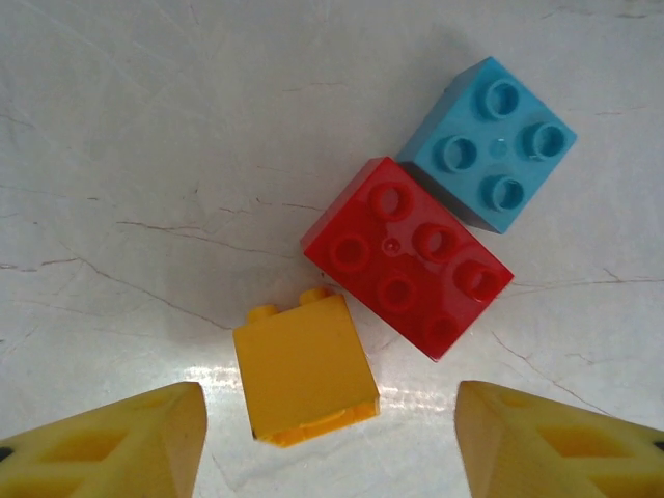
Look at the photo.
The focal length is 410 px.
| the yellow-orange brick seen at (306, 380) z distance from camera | 10 cm |
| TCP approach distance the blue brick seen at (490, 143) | 3 cm |
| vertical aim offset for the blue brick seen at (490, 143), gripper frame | up: 5 cm |
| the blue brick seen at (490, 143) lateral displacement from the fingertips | right: 4 cm |
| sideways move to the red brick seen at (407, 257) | right: 2 cm |
